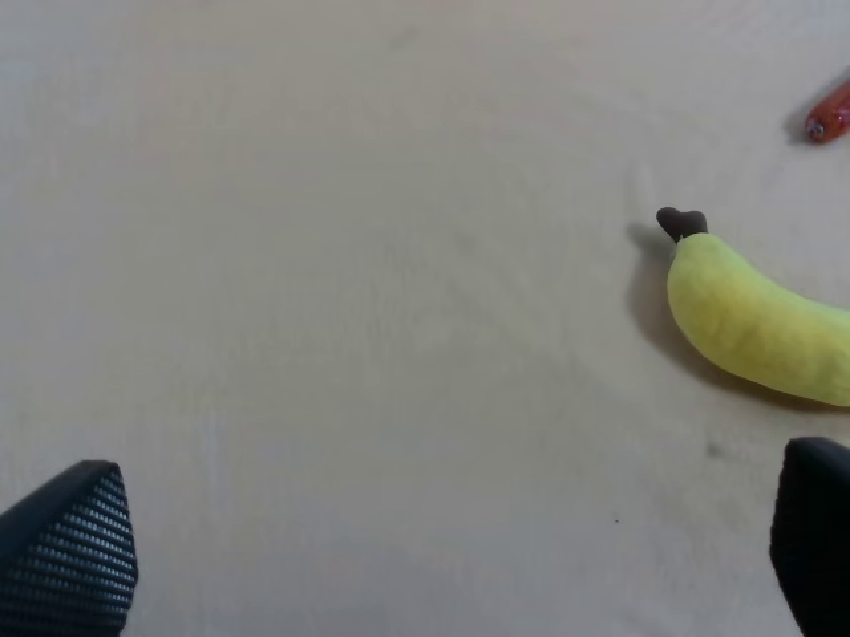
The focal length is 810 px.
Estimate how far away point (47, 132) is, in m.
0.502
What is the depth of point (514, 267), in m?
0.460
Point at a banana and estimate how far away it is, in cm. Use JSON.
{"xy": [757, 319], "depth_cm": 39.3}
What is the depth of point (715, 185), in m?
0.504
